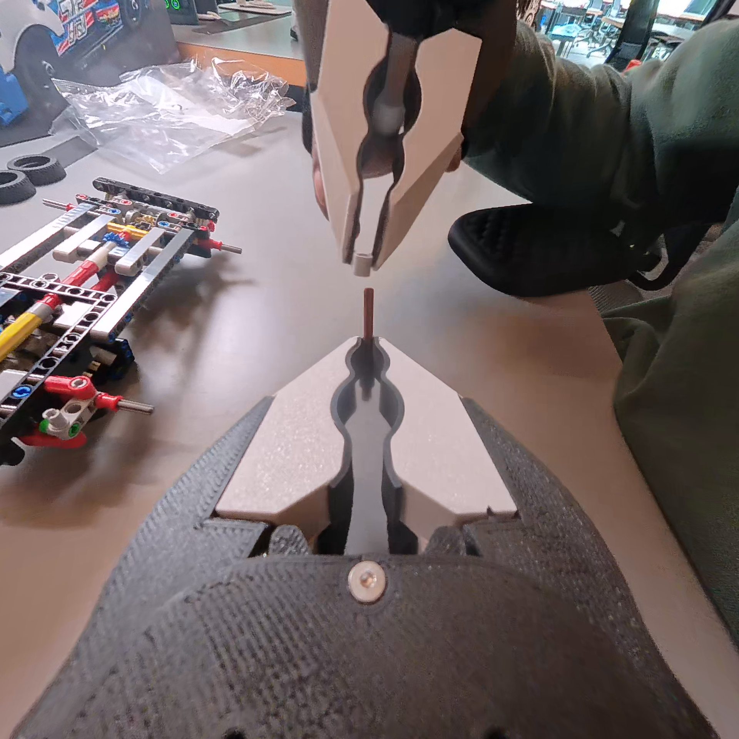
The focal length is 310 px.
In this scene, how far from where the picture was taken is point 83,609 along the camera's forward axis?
12.7 cm

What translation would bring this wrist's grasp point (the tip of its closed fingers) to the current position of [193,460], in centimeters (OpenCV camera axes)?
(-9.5, 6.4, 1.5)

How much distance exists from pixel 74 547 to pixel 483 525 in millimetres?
180

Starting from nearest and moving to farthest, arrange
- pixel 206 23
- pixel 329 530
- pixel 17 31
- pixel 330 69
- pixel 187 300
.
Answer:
pixel 330 69 < pixel 329 530 < pixel 187 300 < pixel 17 31 < pixel 206 23

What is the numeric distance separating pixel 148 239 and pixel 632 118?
396mm

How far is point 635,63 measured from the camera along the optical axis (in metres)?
1.383

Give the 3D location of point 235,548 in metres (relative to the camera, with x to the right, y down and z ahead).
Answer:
(-0.025, 0.034, 0.058)

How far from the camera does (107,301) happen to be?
0.554 feet

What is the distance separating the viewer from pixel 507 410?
20.3cm

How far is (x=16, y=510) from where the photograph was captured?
5.75 inches

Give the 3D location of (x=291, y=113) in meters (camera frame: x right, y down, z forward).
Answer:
(-0.133, -0.439, 0.531)

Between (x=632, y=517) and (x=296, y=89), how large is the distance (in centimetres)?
70.5

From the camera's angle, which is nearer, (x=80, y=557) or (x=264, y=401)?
(x=264, y=401)

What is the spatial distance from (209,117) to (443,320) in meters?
0.436

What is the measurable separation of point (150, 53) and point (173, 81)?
3.41 inches

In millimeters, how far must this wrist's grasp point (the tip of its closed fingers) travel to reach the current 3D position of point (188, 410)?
119

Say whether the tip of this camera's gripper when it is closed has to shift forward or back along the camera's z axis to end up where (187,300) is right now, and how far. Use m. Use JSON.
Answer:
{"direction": "forward", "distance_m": 0.087}

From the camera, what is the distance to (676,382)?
0.596ft

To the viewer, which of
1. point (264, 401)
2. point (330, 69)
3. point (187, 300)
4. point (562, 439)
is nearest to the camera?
point (264, 401)

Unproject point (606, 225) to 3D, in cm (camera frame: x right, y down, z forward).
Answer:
(24.4, -14.8, 31.9)

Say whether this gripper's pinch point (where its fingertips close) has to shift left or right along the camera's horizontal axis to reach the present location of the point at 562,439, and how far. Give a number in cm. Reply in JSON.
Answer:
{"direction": "right", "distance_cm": 12.0}

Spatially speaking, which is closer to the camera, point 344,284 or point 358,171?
point 358,171

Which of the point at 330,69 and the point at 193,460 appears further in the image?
the point at 193,460

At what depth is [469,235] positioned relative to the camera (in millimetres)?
302

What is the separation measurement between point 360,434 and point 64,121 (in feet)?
1.762

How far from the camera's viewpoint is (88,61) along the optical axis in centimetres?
39.8

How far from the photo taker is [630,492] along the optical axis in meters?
0.176
